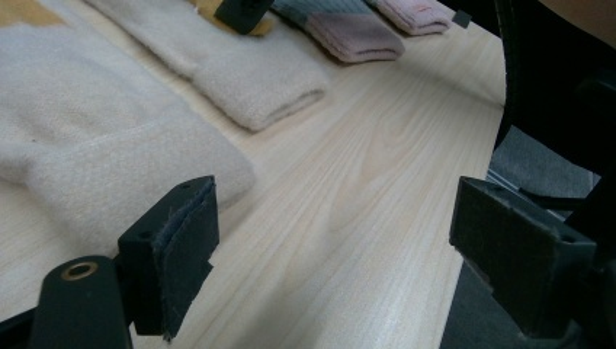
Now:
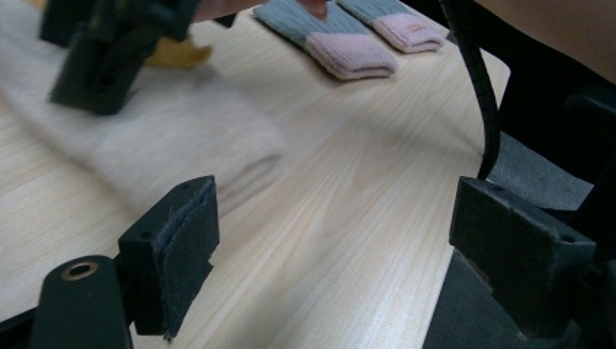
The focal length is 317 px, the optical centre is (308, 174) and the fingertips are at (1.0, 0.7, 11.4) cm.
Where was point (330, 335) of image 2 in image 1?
[340, 340]
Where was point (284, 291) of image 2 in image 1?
[289, 293]
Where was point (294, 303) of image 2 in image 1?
[300, 305]
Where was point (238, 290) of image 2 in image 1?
[240, 292]
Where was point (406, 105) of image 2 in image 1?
[413, 89]
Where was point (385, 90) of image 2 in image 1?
[392, 74]
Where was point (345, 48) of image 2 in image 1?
[348, 29]
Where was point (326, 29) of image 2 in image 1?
[328, 9]
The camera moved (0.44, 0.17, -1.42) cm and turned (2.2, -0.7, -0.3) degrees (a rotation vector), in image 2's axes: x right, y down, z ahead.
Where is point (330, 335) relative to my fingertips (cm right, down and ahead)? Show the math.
In image 1: (340, 340)
Lens distortion: small
With the camera's turn undone = (340, 340) rotated by (-2.2, 0.7, 0.3) degrees = (344, 356)
Parallax in y = 356 - 335 = 21 px
Pixels from centre = 356 - 174 = 182 px
Depth = (focal length · move down - pixels from centre · move ahead) / parallax = (317 · 0.17 - 182 · (-1.42)) / 21 = (53.89 - (-258.44)) / 21 = 312.33 / 21 = 14.9 cm
Right of the camera = (x - centre x) · depth / focal length = (330 - 308) · 14.9 / 317 = 1.0 cm
Down from the camera = (y - centre y) · depth / focal length = (335 - 174) · 14.9 / 317 = 7.6 cm
From the fingertips = (right, down, depth) - fingertips = (1.0, 7.6, 14.9) - (1.0, 0.7, 11.4) = (0.0, 6.9, 3.5) cm
Is that point where the fingertips would close? no
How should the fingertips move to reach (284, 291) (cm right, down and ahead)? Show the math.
In image 1: (289, 293)
Lens distortion: small
With the camera's turn undone = (289, 293) rotated by (-2.2, 0.7, 0.3) degrees = (292, 307)
Parallax in y = 307 - 291 = 16 px
Pixels from centre = 307 - 174 = 133 px
Depth = (focal length · move down - pixels from centre · move ahead) / parallax = (317 · 0.17 - 133 · (-1.42)) / 16 = (53.89 - (-188.86)) / 16 = 242.75 / 16 = 15.2 cm
Right of the camera = (x - centre x) · depth / focal length = (284 - 308) · 15.2 / 317 = -1.2 cm
Down from the camera = (y - centre y) · depth / focal length = (291 - 174) · 15.2 / 317 = 5.6 cm
From the fingertips = (right, down, depth) - fingertips = (-1.2, 5.6, 15.2) - (1.0, 0.7, 11.4) = (-2.2, 4.9, 3.8) cm
Is that point where the fingertips would close? no
